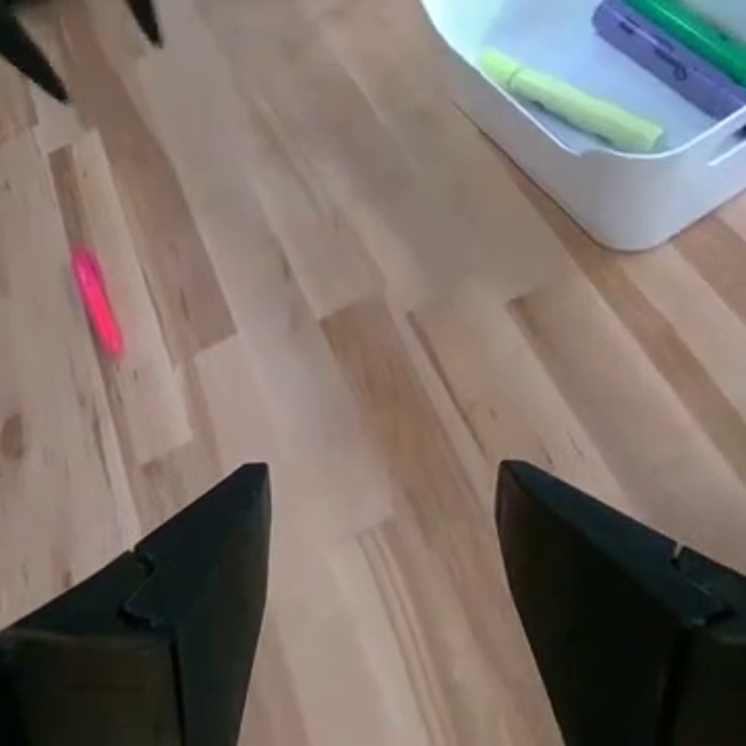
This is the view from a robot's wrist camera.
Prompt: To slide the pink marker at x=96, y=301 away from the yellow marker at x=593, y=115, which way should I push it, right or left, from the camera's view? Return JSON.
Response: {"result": "left"}

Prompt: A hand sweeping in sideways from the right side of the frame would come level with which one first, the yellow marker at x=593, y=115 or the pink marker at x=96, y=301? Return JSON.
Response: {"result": "the yellow marker"}

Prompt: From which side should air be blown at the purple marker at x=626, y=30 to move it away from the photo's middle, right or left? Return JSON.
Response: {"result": "left"}

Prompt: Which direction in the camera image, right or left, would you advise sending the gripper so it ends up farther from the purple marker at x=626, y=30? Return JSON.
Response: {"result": "left"}

